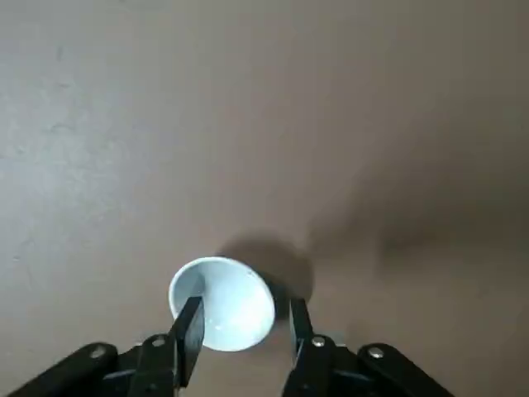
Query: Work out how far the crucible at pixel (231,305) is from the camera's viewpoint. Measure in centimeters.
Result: 21.0
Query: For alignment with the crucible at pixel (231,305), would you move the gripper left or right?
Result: left
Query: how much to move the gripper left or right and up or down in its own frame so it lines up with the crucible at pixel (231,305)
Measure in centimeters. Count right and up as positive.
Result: [-1.4, -2.1]
